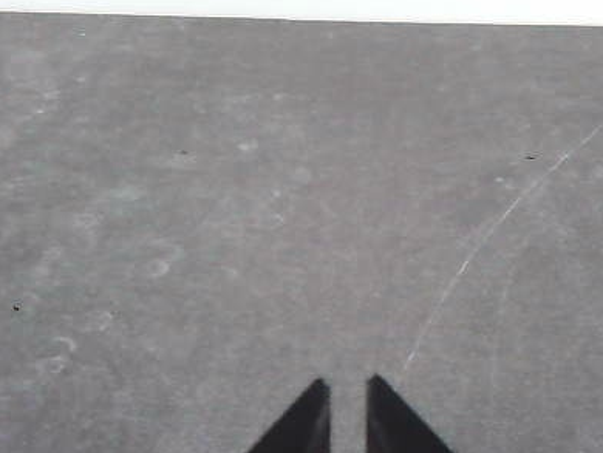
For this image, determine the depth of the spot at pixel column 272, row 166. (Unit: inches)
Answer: It's roughly 17.3 inches from the lens.
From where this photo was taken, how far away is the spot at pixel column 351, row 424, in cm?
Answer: The camera is 26.5 centimeters from the spot at pixel column 351, row 424.
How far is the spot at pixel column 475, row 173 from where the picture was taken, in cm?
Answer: That's 42.9 centimeters.
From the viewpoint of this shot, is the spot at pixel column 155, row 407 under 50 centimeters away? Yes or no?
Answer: yes
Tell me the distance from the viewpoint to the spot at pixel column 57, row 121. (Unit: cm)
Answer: Roughly 49.0 centimeters from the viewpoint.
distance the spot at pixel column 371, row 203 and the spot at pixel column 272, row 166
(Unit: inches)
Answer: Roughly 2.9 inches in a straight line.
